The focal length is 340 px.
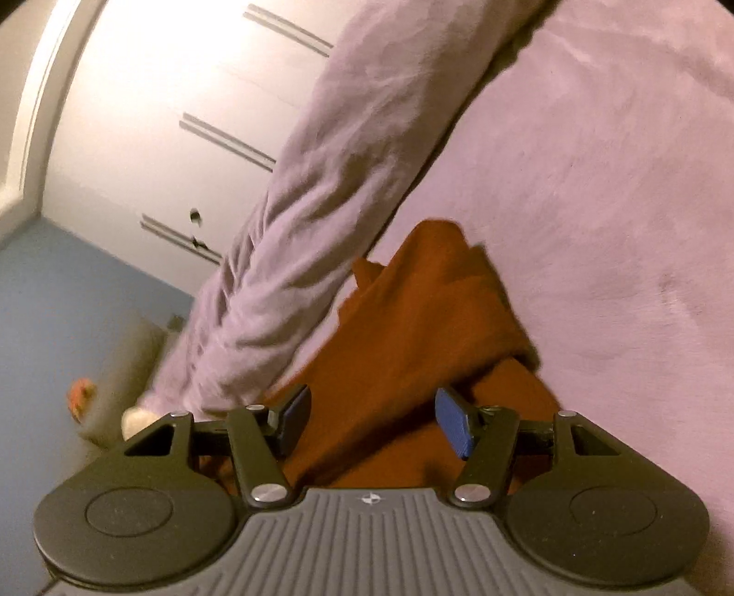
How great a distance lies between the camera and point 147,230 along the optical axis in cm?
212.2

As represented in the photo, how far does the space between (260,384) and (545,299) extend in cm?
50.2

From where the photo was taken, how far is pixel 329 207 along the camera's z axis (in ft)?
1.380

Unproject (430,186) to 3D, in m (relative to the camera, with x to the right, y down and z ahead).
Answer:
(0.066, -0.117, 0.345)

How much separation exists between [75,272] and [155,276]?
692 mm

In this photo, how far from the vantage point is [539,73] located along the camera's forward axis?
0.245 meters

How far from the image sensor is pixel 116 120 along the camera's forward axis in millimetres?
1628

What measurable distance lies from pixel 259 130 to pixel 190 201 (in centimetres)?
68.4

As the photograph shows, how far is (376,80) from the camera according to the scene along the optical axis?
33.6 cm

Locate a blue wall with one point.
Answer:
[66, 294]

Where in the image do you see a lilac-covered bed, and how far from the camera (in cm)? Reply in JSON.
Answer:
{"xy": [597, 193], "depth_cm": 15.4}

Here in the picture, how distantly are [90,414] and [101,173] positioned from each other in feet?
5.546

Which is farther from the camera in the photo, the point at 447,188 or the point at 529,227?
the point at 447,188

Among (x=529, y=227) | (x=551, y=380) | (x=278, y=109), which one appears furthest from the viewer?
(x=278, y=109)

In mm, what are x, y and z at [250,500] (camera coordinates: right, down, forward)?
(-22, 37, 53)

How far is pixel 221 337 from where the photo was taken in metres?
0.578

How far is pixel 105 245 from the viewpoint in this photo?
2132mm

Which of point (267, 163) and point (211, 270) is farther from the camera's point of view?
point (211, 270)

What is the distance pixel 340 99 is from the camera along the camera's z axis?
36.0 cm
